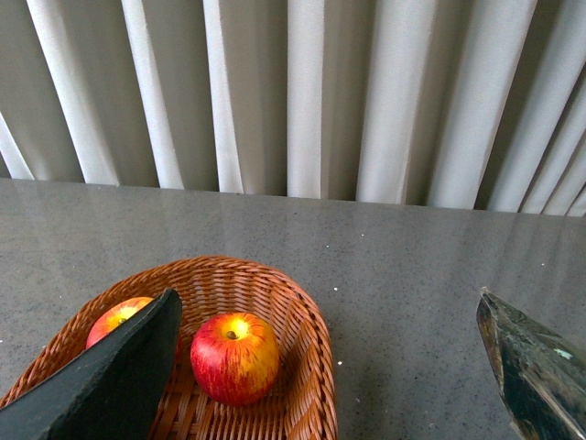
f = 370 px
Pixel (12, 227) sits 0.608 metres from the camera.
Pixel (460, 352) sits 0.389 metres from the camera.
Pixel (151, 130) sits 0.649 metres from the camera.
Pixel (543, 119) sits 0.563 metres from the camera.
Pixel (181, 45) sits 0.578 metres from the camera.
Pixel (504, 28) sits 0.499 metres from the camera.
